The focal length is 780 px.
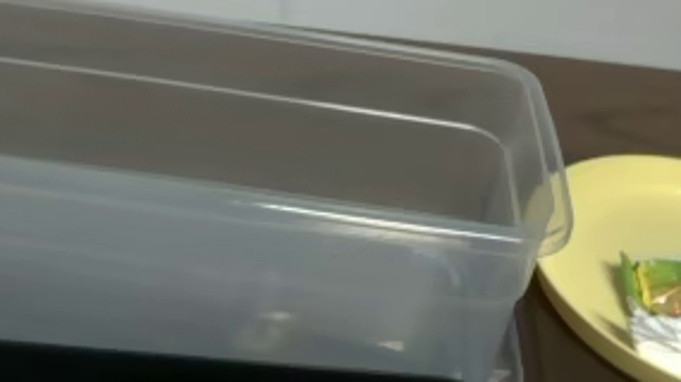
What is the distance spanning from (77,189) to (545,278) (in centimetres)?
21.1

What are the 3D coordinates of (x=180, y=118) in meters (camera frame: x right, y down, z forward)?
(-0.078, -0.036, 0.384)

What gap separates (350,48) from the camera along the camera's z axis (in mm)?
347

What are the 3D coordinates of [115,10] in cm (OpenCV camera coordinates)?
(-10.4, -8.4, 36.2)

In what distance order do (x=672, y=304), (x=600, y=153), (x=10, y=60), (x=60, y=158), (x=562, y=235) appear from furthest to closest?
1. (x=600, y=153)
2. (x=60, y=158)
3. (x=10, y=60)
4. (x=672, y=304)
5. (x=562, y=235)

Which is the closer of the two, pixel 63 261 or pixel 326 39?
pixel 63 261

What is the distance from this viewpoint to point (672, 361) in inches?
12.21

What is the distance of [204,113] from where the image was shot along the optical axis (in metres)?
0.379

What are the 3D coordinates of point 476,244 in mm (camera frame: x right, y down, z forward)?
(42, 16, 237)

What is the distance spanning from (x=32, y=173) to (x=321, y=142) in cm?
16.2

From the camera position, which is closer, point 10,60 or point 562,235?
point 562,235

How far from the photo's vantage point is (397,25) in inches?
23.87

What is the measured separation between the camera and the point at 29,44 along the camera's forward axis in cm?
37.3

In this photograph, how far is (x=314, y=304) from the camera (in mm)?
263

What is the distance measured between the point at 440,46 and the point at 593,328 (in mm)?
329

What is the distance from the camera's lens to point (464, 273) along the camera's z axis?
0.246 m

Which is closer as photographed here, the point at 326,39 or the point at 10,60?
the point at 326,39

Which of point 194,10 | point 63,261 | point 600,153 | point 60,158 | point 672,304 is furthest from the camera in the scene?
point 194,10

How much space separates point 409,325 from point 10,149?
0.249 metres

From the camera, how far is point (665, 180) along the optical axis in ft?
1.417

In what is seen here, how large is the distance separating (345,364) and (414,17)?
0.381 m

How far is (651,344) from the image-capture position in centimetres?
31.5
